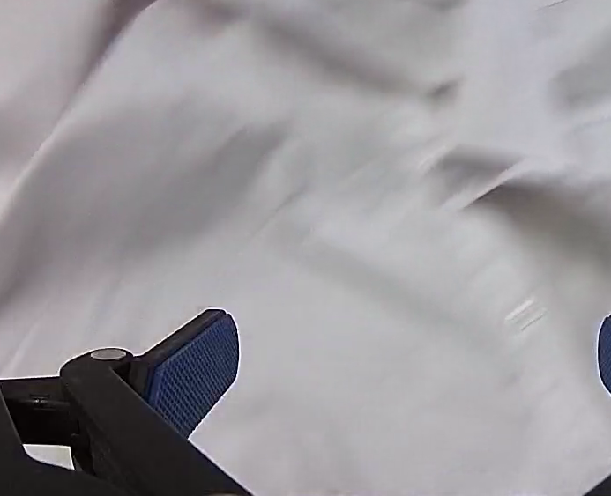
I want to know how far pixel x=450, y=252 is from the white shirt at x=349, y=136.
(1) 1.7 cm
(2) 0.8 cm
(3) 6.9 cm
(4) 3.4 cm
(3)
How much distance separates the camera from pixel x=140, y=48?
(1) 136.5 cm
(2) 63.1 cm
(3) 29.2 cm
(3)
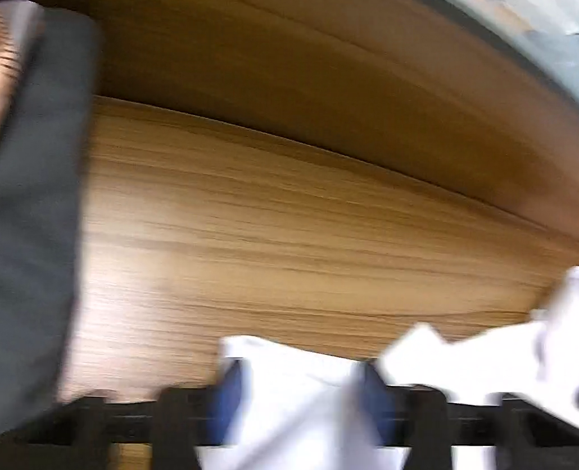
I want to know how far the dark grey folded garment at x=28, y=227 is from pixel x=380, y=199.
(1) 22.4 cm
(2) 8.4 cm
(3) 13.7 cm
(1)
How much distance separates the camera from the dark grey folded garment at x=28, y=227?
(1) 9.0 cm
(2) 5.9 cm
(3) 13.7 cm
(3)
